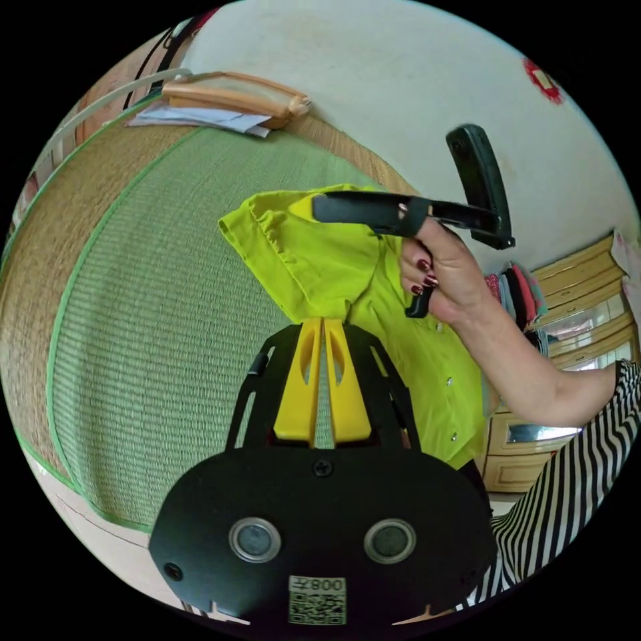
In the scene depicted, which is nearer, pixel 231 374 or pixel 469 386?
pixel 231 374

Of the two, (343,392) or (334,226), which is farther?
(334,226)

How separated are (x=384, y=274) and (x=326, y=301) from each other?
0.438ft

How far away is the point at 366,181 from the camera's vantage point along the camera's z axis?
14.48 inches

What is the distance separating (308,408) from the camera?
0.069m

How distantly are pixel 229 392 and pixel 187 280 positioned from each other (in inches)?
4.20

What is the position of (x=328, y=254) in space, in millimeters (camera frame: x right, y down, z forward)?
(7, -95, 234)

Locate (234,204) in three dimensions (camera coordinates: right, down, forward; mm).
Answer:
(-104, -144, 180)

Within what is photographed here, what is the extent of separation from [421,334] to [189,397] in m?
0.342

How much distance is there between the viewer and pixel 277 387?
7.7 centimetres

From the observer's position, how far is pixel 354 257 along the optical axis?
0.850 feet

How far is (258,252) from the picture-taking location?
0.599 feet

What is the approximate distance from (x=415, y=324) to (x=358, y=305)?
0.427 feet

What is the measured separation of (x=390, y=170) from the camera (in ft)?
1.669

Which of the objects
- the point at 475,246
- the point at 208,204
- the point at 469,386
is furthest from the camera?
the point at 475,246

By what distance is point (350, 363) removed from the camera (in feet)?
0.291

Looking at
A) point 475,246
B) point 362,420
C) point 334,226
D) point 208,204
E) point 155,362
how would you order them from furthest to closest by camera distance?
1. point 475,246
2. point 334,226
3. point 208,204
4. point 155,362
5. point 362,420

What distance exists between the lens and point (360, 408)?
69mm

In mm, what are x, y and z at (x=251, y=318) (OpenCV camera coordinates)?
(-66, -7, 167)

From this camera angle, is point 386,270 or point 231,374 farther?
point 386,270

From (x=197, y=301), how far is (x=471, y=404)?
0.615m

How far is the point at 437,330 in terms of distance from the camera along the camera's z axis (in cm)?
34.6

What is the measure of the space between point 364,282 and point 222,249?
0.603 feet
